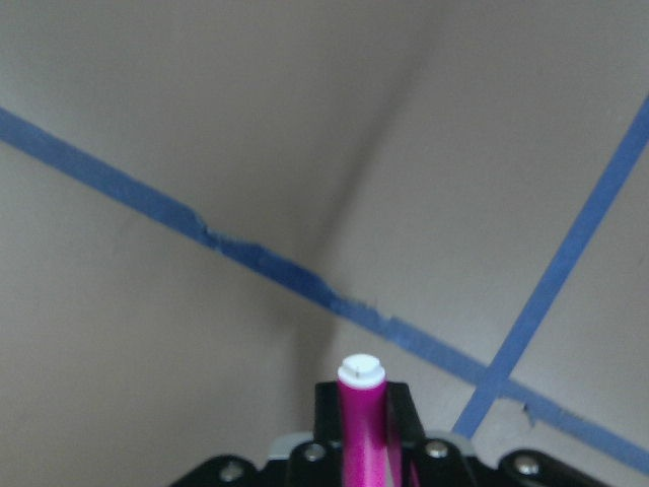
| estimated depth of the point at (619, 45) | 17.6 centimeters. |
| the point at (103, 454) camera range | 18.3 centimeters. |
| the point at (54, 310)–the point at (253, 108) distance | 10.4 centimeters. |
